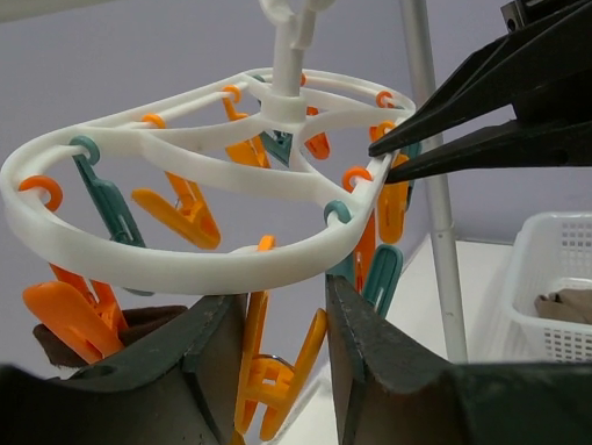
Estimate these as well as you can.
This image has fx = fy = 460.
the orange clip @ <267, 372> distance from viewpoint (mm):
149
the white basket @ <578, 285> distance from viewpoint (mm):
681
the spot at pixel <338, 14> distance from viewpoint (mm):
642
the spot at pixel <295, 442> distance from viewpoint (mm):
567
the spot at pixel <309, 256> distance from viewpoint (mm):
135
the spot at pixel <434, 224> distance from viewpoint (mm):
442
